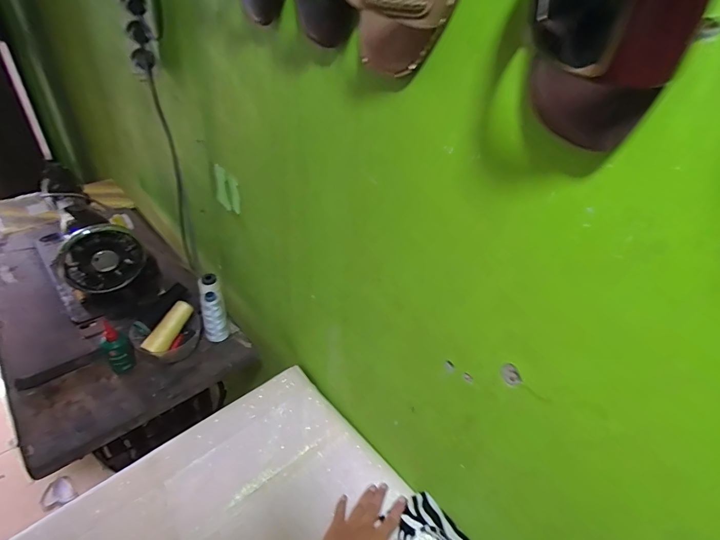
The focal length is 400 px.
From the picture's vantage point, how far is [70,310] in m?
0.829

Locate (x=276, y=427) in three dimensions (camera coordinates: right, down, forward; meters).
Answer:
(-0.142, 0.266, 0.671)

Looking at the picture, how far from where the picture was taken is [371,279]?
496 millimetres

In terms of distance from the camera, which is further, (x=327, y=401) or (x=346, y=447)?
(x=327, y=401)

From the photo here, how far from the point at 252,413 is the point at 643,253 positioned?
0.622 metres

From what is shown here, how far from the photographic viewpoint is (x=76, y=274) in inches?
28.62

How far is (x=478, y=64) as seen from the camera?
0.295m

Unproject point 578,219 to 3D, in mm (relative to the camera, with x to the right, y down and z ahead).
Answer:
(155, -35, 281)

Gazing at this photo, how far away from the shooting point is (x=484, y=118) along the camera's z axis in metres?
0.307

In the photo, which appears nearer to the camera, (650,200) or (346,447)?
(650,200)

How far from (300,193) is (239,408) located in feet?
1.276

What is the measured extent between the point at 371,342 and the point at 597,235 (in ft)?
1.126

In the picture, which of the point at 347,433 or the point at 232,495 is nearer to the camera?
the point at 232,495

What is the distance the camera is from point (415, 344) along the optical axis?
1.550 ft

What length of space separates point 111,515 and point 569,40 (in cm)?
73.9

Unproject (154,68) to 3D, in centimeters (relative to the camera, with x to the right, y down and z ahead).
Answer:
(-37.8, -37.1, 72.9)

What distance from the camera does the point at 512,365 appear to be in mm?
376

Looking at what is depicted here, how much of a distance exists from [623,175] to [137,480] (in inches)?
27.90

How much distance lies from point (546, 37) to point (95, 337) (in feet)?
2.918

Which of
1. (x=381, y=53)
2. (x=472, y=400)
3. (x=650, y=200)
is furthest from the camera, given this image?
(x=472, y=400)

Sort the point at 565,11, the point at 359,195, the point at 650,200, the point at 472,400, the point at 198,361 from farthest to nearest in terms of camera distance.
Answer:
the point at 198,361, the point at 359,195, the point at 472,400, the point at 650,200, the point at 565,11

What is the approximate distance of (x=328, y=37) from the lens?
0.395 m

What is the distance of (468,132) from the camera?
32.0 cm
